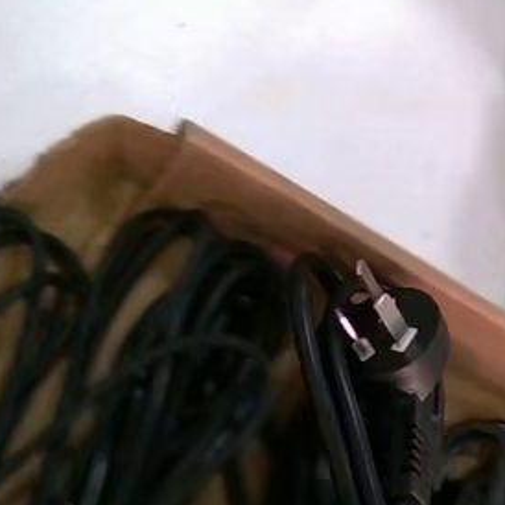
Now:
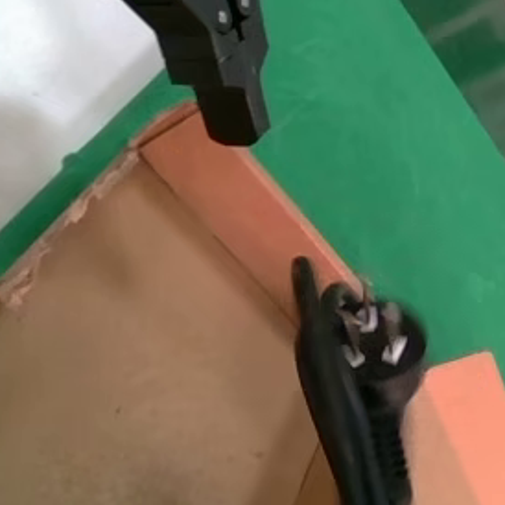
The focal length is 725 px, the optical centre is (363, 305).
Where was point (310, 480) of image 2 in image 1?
out of view
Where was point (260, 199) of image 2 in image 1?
out of view
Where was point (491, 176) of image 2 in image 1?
out of view
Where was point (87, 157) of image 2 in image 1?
out of view
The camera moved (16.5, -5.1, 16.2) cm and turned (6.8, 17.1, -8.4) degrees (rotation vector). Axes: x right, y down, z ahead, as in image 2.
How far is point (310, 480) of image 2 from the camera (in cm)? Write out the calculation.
Same point in image 1: out of view, so can't triangulate
Estimated depth: about 36.8 cm
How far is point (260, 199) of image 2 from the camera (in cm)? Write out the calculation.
Same point in image 1: out of view, so can't triangulate
Estimated depth: about 33.7 cm
